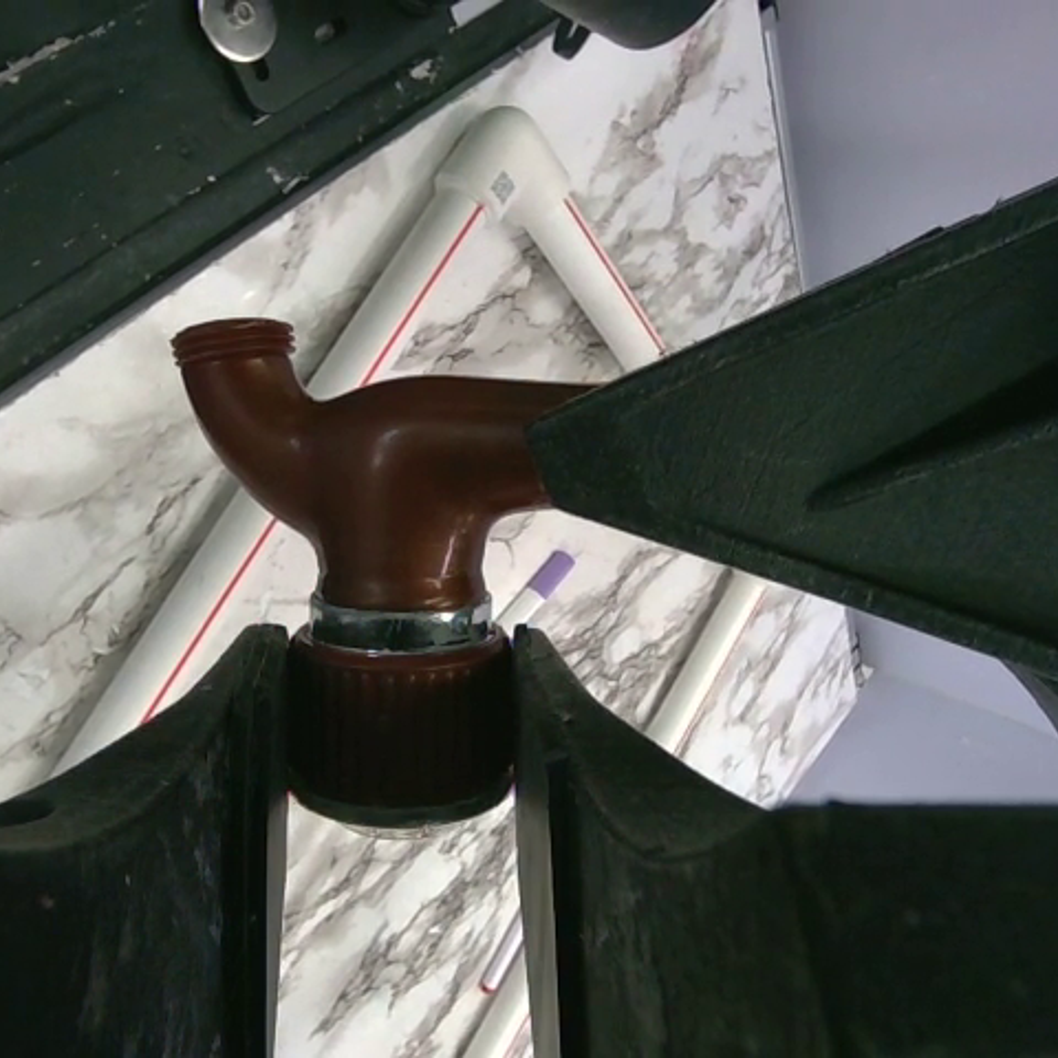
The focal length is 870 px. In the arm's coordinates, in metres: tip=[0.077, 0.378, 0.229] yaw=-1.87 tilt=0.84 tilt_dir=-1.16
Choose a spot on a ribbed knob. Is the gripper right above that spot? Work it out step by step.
Ribbed knob: at (400, 715)
Spot straight below the gripper: (29, 432)
Gap right in the picture ≈ -0.017 m, ignoring height (the point only appears right of the landing spot because of the viewpoint)
Gap up in the picture ≈ 0.004 m
Picture right, in the arm's axes = (cos(yaw), sin(yaw)) = (cos(-1.87), sin(-1.87)) = (-0.295, -0.956)
Picture up, in the arm's axes = (-sin(yaw), cos(yaw)) = (0.956, -0.295)
Move = gap right * picture right + gap up * picture up = -0.017 * (-0.295, -0.956) + 0.004 * (0.956, -0.295) = (0.009, 0.015) m
Target = tip + move = (0.077, 0.378) + (0.009, 0.015) = (0.086, 0.393) m
Length of the move = sqrt(0.009^2 + 0.015^2) = 0.017 m
Lined up (within 0.02 m)? 0.017 < 0.02, so yes
